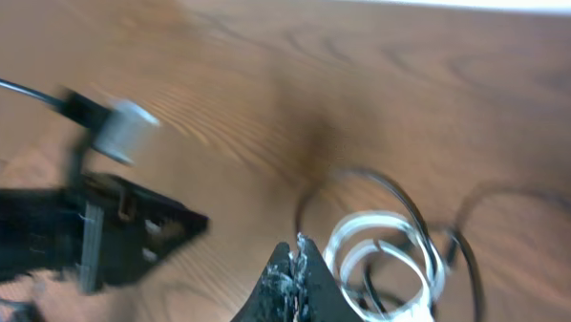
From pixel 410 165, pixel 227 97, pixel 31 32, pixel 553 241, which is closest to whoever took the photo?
pixel 553 241

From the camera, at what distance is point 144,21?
2.620 ft

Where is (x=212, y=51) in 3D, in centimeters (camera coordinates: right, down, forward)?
(-14.9, -22.4, 63.2)

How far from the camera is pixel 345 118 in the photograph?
443mm

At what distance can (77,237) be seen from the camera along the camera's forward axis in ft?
0.677

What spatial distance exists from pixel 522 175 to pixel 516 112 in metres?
0.079

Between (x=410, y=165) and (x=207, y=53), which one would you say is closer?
(x=410, y=165)

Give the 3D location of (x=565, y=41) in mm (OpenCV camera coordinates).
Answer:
(337, -143, 368)

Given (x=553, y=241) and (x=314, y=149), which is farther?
(x=314, y=149)

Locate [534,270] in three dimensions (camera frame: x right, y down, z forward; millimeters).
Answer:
(238, 105, 292)

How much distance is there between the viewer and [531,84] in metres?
0.363

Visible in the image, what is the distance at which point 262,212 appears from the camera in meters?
0.433

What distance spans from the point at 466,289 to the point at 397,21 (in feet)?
1.266

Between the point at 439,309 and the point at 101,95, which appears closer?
the point at 439,309

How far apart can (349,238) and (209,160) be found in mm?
263

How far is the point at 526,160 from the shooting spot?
1.092 feet

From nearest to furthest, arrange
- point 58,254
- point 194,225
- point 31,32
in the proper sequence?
point 58,254
point 194,225
point 31,32

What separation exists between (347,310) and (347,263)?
0.318 meters

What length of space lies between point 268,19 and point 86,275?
1.775 feet

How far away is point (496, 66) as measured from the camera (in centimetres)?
38.9

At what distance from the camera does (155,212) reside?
229 mm

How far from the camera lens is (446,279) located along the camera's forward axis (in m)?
0.317

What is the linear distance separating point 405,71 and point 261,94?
0.755 feet
